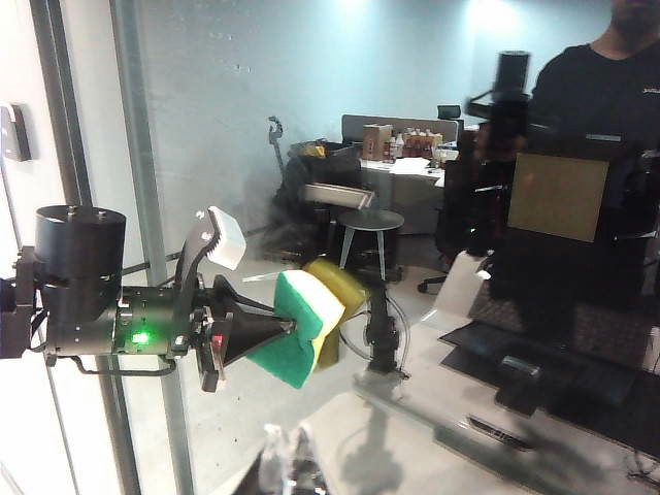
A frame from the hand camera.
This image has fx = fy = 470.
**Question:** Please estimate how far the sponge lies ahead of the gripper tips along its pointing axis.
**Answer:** 272 mm.

